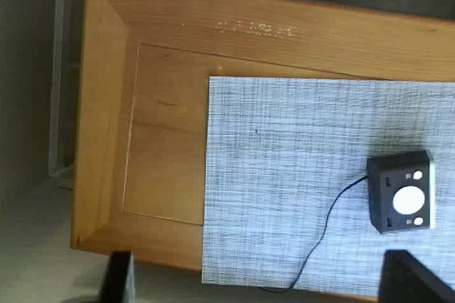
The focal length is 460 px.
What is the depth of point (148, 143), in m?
0.700
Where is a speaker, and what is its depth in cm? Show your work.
Pixel: (401, 173)
Edges: (398, 154), (406, 229)
Span in pixels = √((406 − 398)² + (229 − 154)²) = 75 px
True span ≈ 10.4 cm
Depth = focal length × true span / span in pixels = 460 × 10.4 / 75 = 63.8 cm
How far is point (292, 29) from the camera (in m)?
0.618
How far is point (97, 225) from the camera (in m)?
0.758
